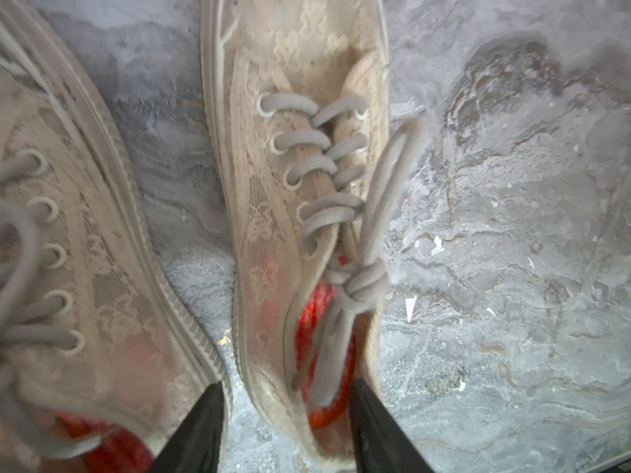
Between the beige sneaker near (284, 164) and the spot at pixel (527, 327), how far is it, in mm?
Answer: 274 mm
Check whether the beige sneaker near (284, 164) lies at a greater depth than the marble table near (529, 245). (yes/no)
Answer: No
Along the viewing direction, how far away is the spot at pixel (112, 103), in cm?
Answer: 12.9 cm
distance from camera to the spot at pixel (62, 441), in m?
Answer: 0.075 m
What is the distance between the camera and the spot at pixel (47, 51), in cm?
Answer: 9.7 cm
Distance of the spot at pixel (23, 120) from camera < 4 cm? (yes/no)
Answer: No
